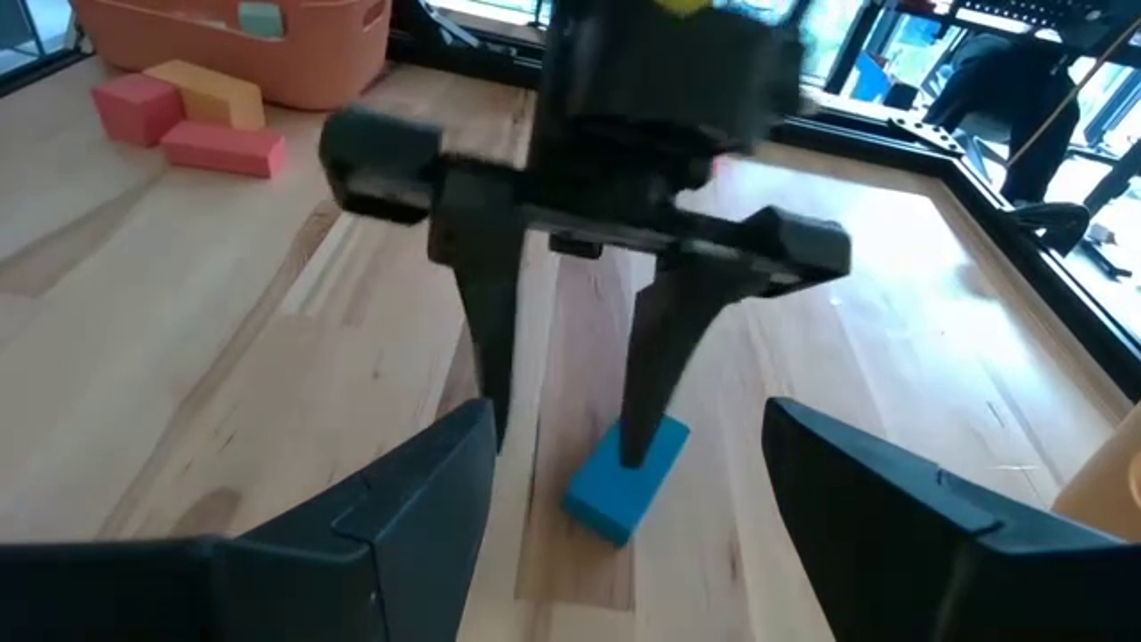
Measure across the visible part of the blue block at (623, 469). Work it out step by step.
Real size ≈ 2.8 cm
Edge pixels: (594, 452), (657, 489)
Apparent size = sqrt((657 - 594)^2 + (489 - 452)^2) = 73 px
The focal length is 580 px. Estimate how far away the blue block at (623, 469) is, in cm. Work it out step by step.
Depth = focal length * real size / apparent size = 580 * 2.8 / 73 = 22.2 cm
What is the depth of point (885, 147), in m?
0.557
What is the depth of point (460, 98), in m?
0.486
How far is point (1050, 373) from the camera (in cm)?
36.7
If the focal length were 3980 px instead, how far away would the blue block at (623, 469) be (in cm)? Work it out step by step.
Depth = focal length * real size / apparent size = 3980 * 2.8 / 73 = 152.7 cm
